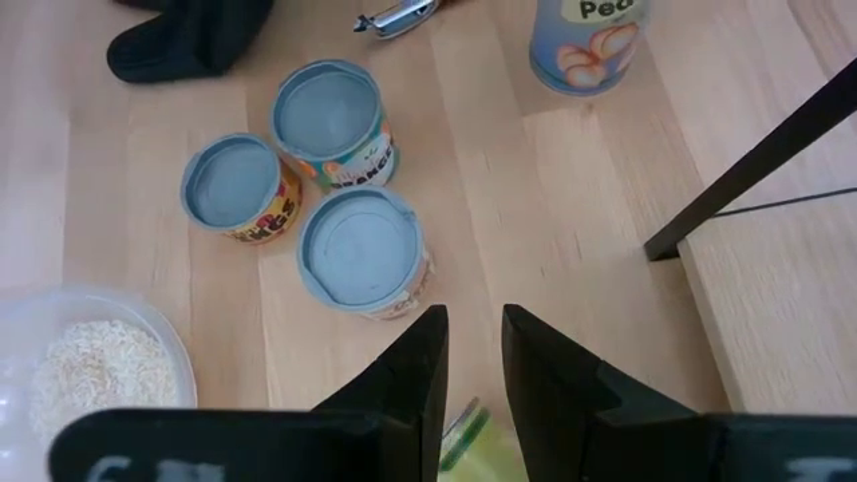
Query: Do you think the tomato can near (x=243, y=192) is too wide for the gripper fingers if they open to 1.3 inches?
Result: Yes.
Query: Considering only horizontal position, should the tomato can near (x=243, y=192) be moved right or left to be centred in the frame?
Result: Right.
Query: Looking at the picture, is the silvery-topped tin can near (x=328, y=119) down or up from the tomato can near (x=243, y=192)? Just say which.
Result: Up.
